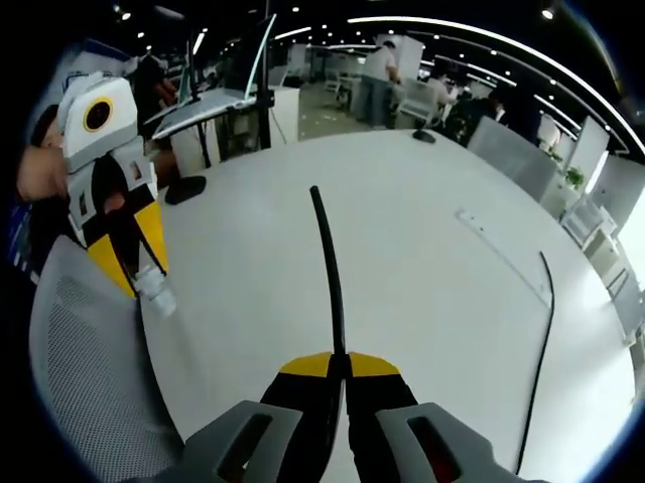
**If I'm looking through this camera, how far away is the surface at x=309, y=169?**
446 mm

**need distance the surface at x=177, y=265 to the surface at x=300, y=275**
189 mm

**How much distance separates the camera from the surface at x=405, y=331?**
228 mm

**I want the one farther from the camera, the surface at x=177, y=265 or the surface at x=337, y=127.**
the surface at x=337, y=127

**Does the surface at x=354, y=187 appear closer to the camera than the surface at x=300, y=275 in this picture? (yes/no)**
no

